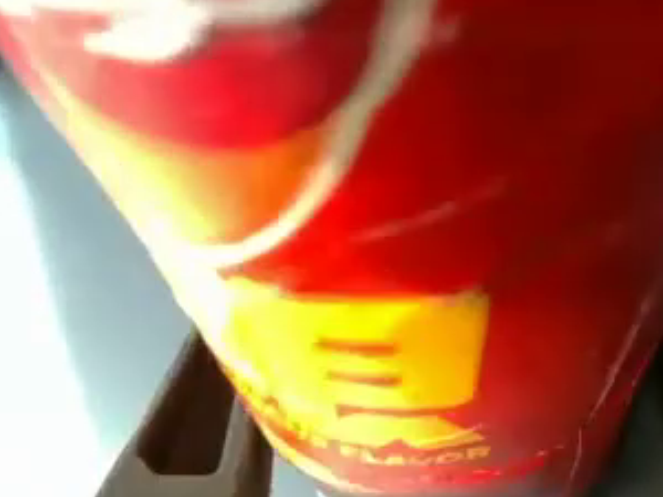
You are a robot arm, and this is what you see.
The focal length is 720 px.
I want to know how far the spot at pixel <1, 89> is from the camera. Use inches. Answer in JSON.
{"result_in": 11.5}
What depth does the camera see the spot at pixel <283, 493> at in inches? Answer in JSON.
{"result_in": 7.2}
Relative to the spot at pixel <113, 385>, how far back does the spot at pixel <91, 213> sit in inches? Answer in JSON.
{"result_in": 1.4}
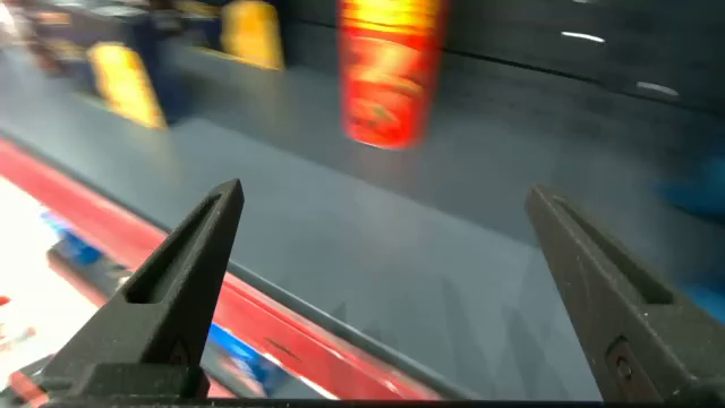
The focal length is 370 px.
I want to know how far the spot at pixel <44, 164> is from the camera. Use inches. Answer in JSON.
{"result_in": 13.4}
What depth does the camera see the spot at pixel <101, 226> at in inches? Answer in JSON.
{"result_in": 12.9}
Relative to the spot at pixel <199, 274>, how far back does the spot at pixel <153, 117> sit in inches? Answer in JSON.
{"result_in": 10.6}
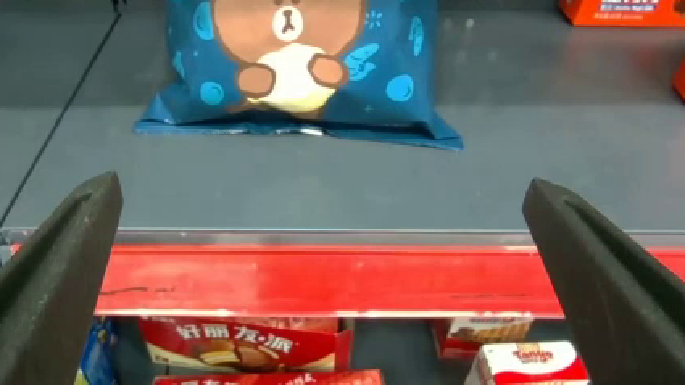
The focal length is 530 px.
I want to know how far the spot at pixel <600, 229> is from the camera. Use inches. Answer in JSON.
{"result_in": 4.2}
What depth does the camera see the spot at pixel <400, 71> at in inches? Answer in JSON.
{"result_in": 11.3}
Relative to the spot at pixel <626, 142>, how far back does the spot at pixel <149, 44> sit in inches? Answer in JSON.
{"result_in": 2.7}
